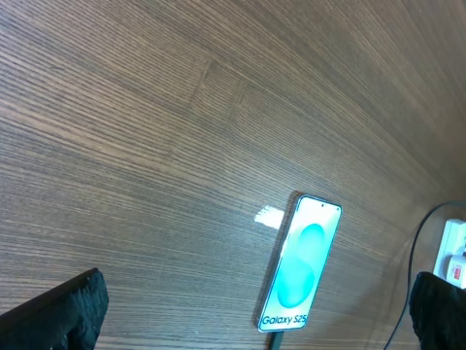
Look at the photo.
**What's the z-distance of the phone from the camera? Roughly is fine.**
approx. 33cm

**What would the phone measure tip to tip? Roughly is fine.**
approx. 15cm

